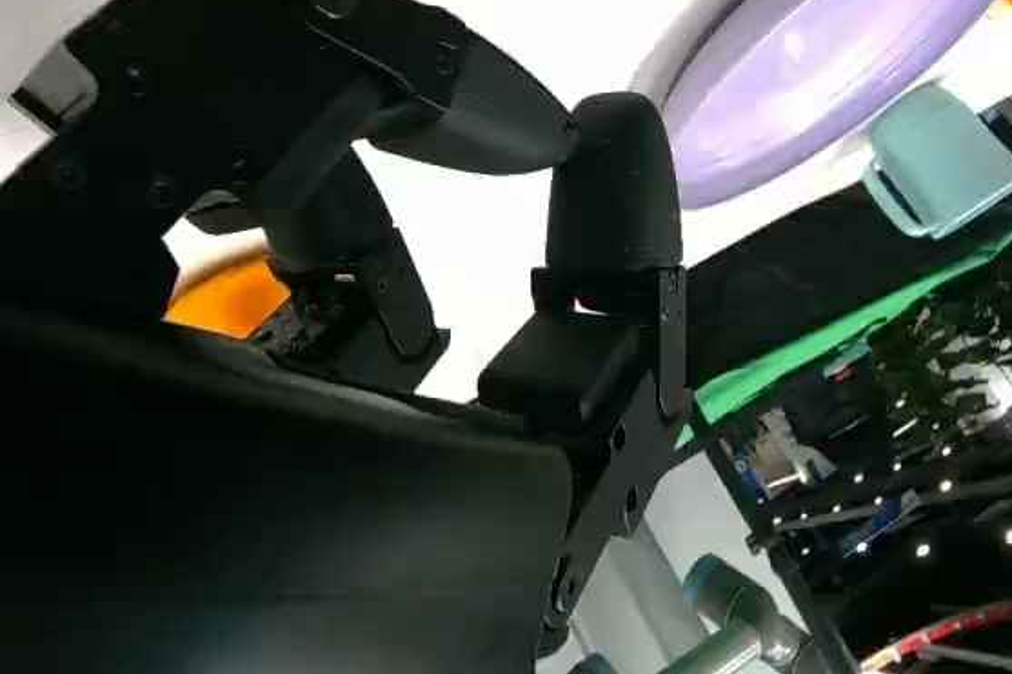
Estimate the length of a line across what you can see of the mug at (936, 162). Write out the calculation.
Real span ≈ 9.4 cm
Edges: (883, 213), (982, 120)
Apparent span = sqrt((982 - 883)^2 + (213 - 120)^2) = 136 px
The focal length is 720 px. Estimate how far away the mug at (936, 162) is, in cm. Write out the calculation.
Depth = focal length * real span / apparent span = 720 * 9.4 / 136 = 49.8 cm
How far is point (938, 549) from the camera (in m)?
4.575
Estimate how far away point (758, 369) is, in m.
0.947
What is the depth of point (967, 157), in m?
0.492
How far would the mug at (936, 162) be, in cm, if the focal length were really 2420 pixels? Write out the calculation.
Depth = focal length * real span / apparent span = 2420 * 9.4 / 136 = 167.3 cm
